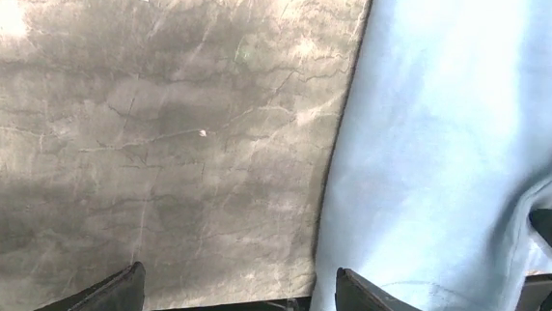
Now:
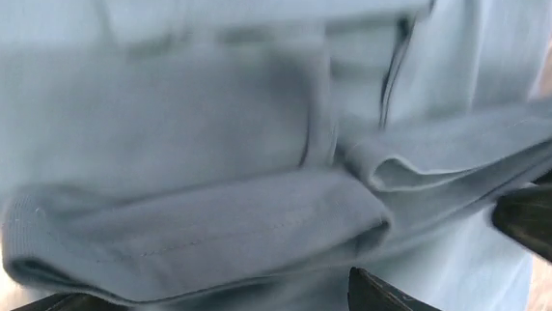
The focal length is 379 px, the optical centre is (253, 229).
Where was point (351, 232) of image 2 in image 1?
out of view
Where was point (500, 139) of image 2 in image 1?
out of view
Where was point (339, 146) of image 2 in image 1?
out of view
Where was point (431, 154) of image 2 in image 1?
out of view
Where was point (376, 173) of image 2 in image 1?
out of view
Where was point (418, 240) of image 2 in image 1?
out of view
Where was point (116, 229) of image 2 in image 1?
out of view
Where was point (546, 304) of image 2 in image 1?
out of view
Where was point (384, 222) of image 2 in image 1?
out of view
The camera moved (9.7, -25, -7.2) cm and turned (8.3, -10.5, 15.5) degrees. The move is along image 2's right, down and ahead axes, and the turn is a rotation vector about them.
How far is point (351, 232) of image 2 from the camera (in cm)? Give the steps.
In image 1: out of view, so can't triangulate
Estimated depth ≈ 14.5 cm
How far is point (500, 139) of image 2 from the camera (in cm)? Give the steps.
In image 1: out of view, so can't triangulate
Estimated depth ≈ 17.9 cm
